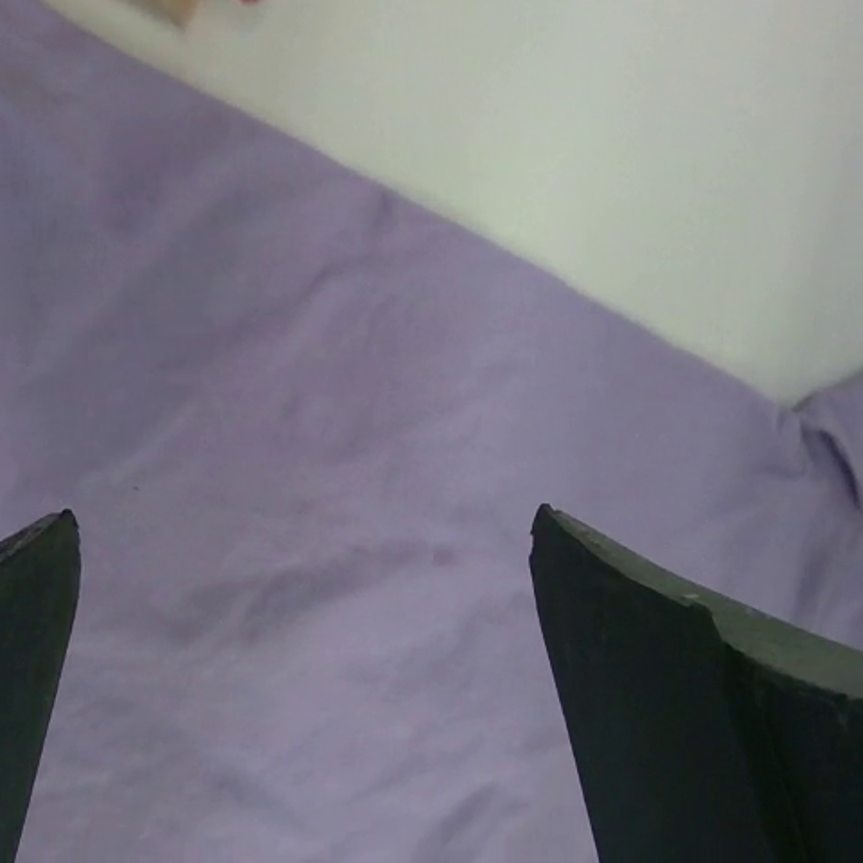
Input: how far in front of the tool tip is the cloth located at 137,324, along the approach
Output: 0.097m.
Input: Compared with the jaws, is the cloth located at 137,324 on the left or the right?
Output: Left.
